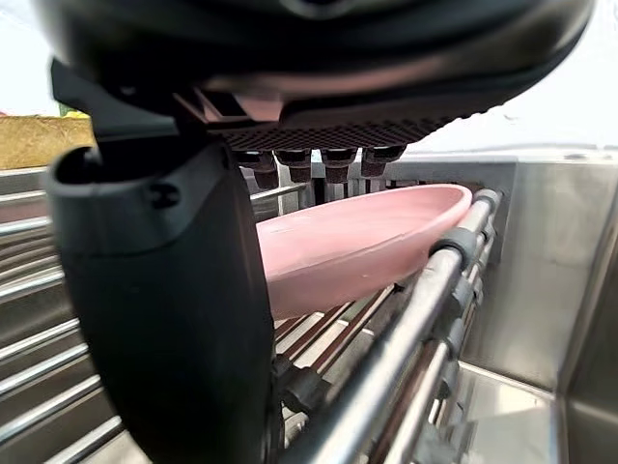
- How far off is the spot at (x=552, y=391) from whoever took this picture?
- about 9.5 inches
- Is the spot at (x=441, y=374) more distant from the camera than 1.9 inches? Return a boolean.
- true
- Which has the lower depth value, the spot at (x=195, y=240) or the spot at (x=587, y=40)?
- the spot at (x=195, y=240)
- Kindly provide the distance between the spot at (x=441, y=374) and the spot at (x=587, y=40).
- about 14.5 inches
